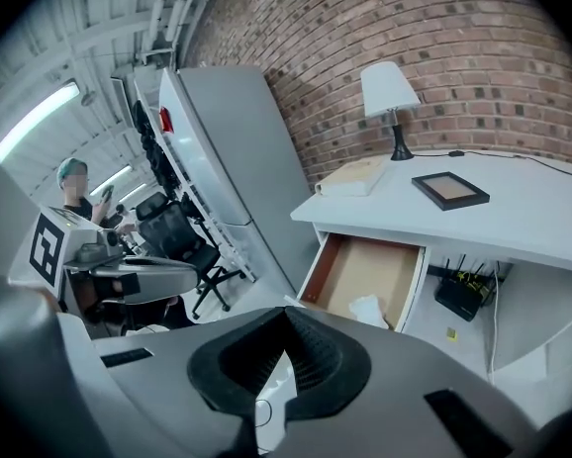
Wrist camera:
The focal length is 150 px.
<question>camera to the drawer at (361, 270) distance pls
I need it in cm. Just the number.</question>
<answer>45.7</answer>
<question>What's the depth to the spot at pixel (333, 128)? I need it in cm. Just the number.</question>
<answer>72.0</answer>
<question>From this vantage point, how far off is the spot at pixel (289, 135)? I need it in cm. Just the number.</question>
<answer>86.0</answer>
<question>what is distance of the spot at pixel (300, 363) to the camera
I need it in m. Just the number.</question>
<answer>0.080</answer>
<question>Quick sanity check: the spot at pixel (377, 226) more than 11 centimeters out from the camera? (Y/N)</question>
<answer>Y</answer>
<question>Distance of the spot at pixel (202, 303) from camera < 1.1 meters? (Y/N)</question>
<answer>N</answer>
